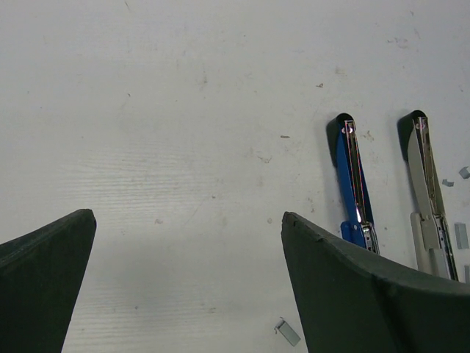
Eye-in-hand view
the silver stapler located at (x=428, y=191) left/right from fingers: Right by 0.307 metres
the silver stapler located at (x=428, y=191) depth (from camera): 0.415 metres
